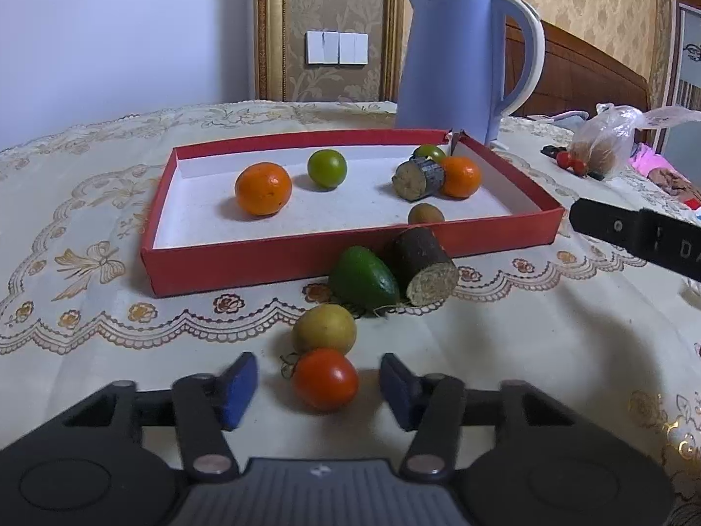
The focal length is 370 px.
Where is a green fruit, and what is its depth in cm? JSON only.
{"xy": [360, 278], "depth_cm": 19.4}
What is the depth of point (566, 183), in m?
0.39
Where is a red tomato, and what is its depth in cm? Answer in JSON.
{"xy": [325, 382], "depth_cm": 13.5}
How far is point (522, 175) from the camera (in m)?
0.30
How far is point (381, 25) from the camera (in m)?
0.82
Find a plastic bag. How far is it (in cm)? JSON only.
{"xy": [602, 144], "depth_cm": 38.3}
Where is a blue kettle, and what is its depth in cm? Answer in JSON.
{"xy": [453, 75], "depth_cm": 38.4}
